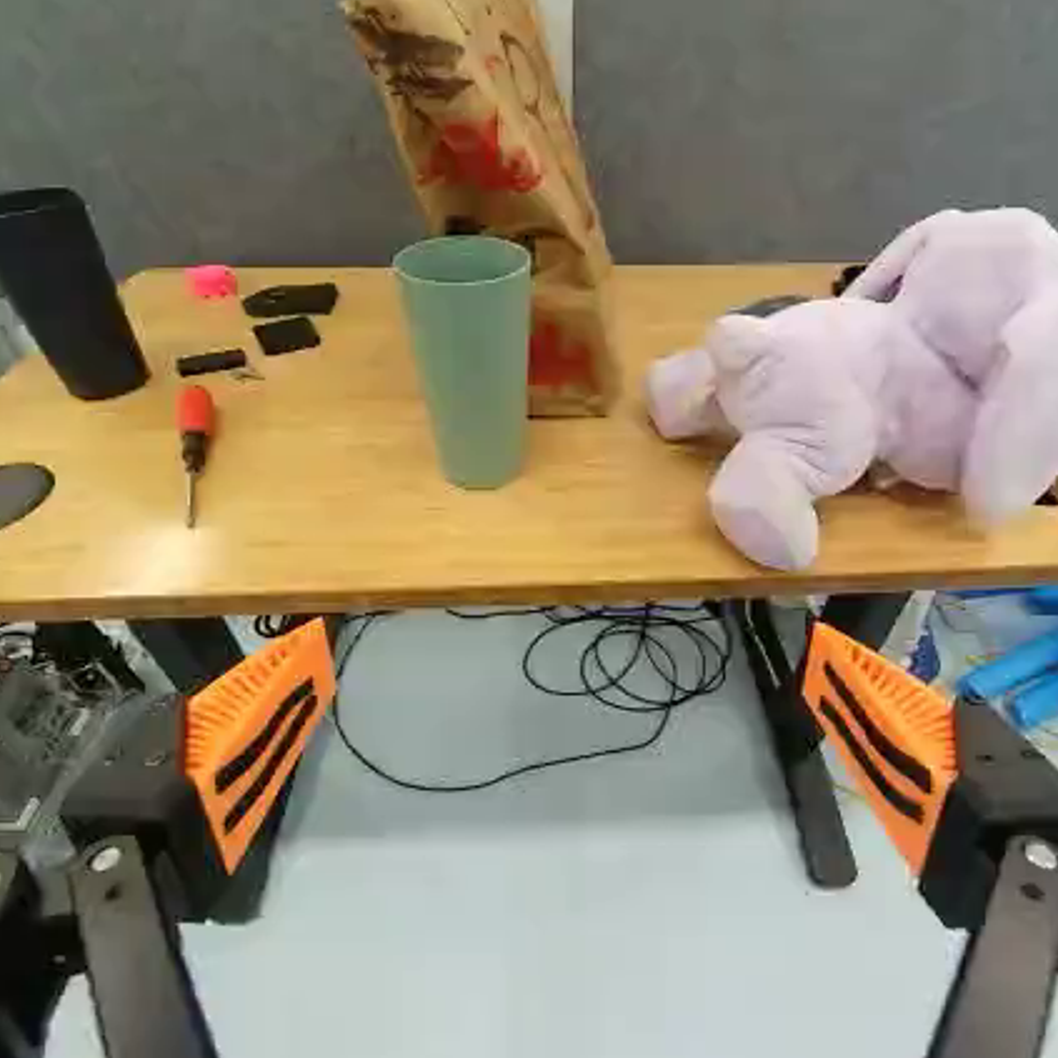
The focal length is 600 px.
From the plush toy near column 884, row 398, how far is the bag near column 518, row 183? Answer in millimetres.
288 mm

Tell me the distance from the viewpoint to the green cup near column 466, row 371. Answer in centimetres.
39.4 cm

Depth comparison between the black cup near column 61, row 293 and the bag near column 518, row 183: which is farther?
The black cup

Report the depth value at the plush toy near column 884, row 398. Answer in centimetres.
40.8 cm

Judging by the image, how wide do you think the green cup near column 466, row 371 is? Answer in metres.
0.077 m

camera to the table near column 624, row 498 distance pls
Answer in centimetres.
45.3 cm

